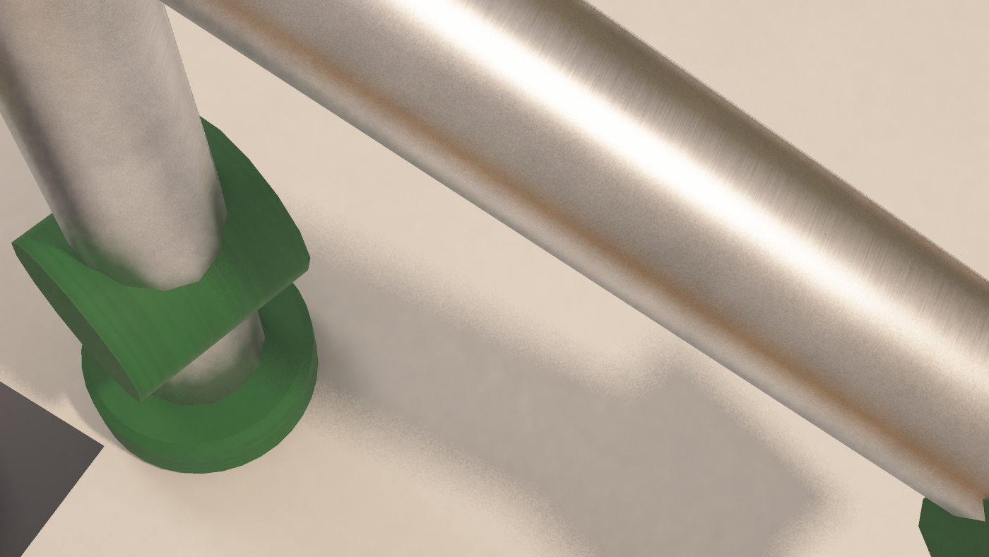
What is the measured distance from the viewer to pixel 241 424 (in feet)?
2.456

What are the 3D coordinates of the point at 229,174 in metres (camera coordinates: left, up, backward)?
(0.109, 0.042, -0.652)

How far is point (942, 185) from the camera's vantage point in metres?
0.851

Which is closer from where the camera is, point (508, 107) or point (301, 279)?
point (508, 107)

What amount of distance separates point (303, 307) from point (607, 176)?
37.6 cm

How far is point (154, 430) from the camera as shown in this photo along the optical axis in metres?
0.746

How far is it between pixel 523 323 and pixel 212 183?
0.774 ft

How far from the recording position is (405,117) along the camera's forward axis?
1.388 feet

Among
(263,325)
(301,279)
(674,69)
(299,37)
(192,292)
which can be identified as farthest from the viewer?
(301,279)

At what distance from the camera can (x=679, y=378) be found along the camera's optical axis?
80.0 cm

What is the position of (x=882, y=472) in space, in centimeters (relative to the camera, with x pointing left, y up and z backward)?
(-19.1, -9.5, -78.1)

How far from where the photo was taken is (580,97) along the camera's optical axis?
42.0 centimetres

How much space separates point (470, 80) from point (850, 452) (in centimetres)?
43.5

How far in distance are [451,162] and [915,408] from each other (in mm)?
150

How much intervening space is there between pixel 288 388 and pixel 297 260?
0.330 ft

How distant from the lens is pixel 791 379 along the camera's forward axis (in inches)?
17.94

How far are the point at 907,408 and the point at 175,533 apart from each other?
1.374 ft

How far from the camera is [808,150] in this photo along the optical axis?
859 millimetres

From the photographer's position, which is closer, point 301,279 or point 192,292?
point 192,292

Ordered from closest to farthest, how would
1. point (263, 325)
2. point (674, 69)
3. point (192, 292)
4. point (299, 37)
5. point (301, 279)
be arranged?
point (299, 37) → point (674, 69) → point (192, 292) → point (263, 325) → point (301, 279)

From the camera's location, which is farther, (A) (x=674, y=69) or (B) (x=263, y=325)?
(B) (x=263, y=325)

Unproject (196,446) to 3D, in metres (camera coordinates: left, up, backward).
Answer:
(0.139, -0.079, -0.744)

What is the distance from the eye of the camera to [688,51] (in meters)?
0.885
